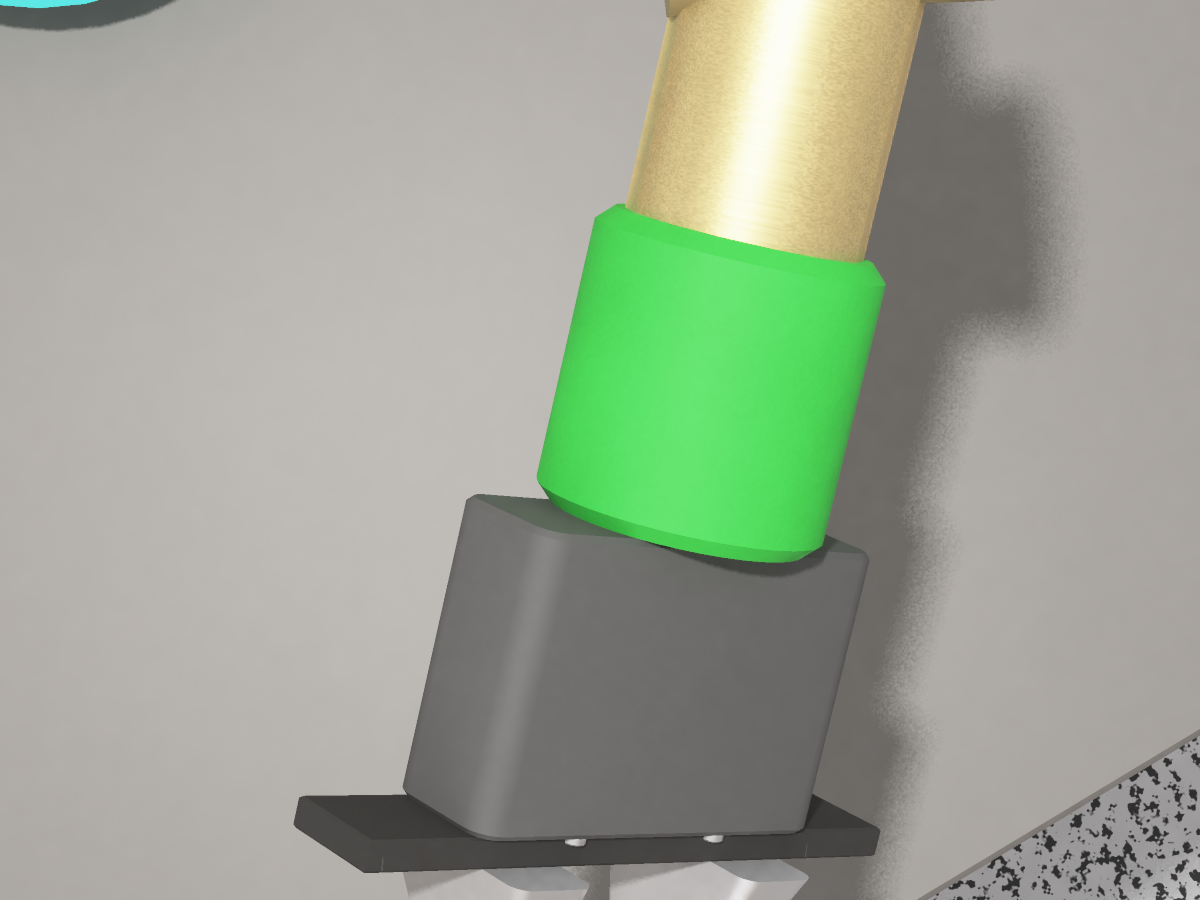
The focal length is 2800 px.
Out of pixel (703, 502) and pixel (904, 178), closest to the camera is pixel (703, 502).
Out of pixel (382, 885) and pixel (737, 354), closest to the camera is pixel (737, 354).
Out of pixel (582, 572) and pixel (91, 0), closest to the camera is pixel (582, 572).
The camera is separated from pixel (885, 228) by 87 centimetres.
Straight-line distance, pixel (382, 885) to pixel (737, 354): 41 centimetres.
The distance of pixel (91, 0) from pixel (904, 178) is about 25 centimetres.
